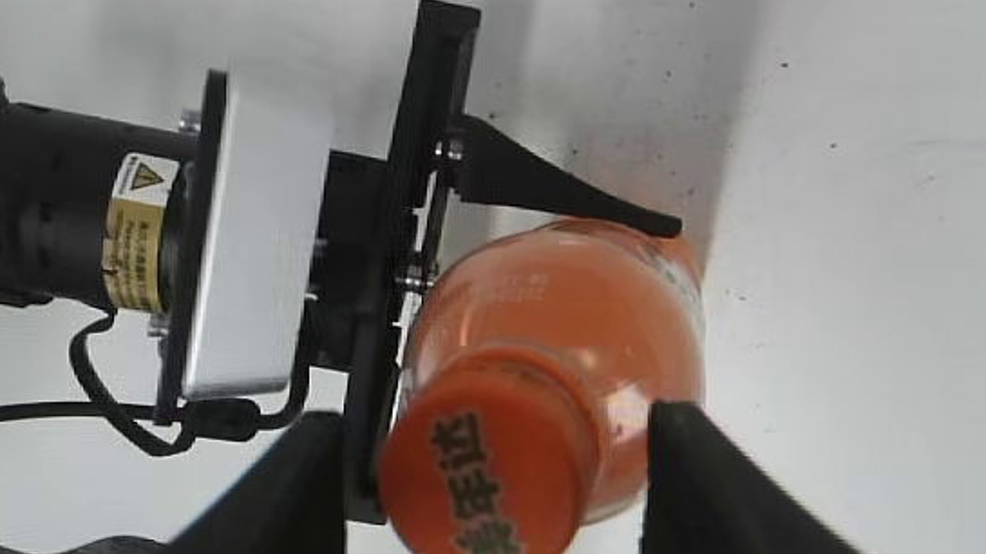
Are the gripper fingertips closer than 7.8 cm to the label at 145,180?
No
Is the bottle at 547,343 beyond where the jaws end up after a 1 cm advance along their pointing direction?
Yes
